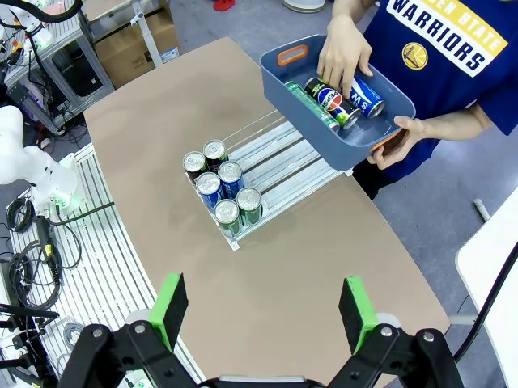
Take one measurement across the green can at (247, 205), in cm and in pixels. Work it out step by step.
Actual size: about 4.6 cm
Opposite edges: (238, 208), (261, 203)
Size in the image = sqrt((261 - 238)^2 + (208 - 203)^2) = 24 px
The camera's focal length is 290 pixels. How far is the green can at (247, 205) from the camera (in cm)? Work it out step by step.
Distance = focal length * actual size / size in the image = 290 * 4.6 / 24 = 55.6 cm
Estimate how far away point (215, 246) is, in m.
0.706
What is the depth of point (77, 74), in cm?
177.0
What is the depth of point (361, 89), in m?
0.523
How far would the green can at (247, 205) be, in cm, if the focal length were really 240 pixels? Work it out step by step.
Distance = focal length * actual size / size in the image = 240 * 4.6 / 24 = 46.0 cm
